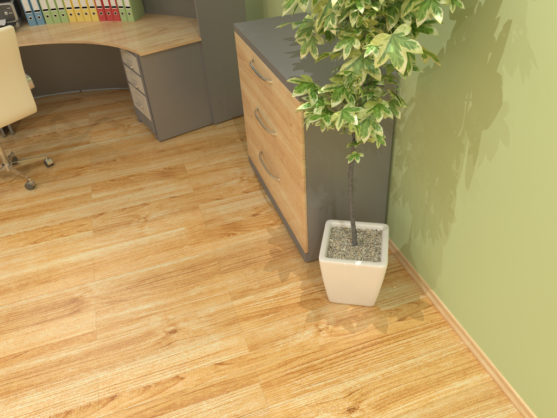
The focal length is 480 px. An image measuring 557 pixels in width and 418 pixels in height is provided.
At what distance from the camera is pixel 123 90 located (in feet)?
15.4

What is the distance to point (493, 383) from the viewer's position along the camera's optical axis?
1961 mm

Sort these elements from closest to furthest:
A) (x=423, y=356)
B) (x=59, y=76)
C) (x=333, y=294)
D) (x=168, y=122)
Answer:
1. (x=423, y=356)
2. (x=333, y=294)
3. (x=168, y=122)
4. (x=59, y=76)

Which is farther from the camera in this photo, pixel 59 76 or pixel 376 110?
pixel 59 76

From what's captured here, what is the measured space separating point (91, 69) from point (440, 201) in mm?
3796

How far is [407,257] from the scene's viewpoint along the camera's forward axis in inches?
98.1

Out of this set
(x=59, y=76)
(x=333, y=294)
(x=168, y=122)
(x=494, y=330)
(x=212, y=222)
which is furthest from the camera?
(x=59, y=76)

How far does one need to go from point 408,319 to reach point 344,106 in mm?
1117

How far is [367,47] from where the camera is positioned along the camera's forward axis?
143 cm

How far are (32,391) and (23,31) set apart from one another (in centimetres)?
312

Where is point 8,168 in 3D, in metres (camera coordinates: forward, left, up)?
(3.42, 1.91, 0.28)

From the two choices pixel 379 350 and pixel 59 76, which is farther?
pixel 59 76

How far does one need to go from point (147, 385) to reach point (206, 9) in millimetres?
2599

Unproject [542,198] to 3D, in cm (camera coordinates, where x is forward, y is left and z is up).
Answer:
(150, -82, 3)

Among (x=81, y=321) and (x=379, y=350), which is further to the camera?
(x=81, y=321)

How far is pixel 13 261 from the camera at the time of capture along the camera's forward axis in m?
2.75

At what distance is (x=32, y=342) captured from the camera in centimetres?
228

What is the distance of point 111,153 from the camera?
12.1 feet

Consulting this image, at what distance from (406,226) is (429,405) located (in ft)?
2.81

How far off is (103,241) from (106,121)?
168 cm

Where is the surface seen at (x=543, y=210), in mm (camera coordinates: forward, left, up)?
(1510, -830, -6)

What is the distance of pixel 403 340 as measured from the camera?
215 centimetres

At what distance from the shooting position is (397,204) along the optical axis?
245 centimetres
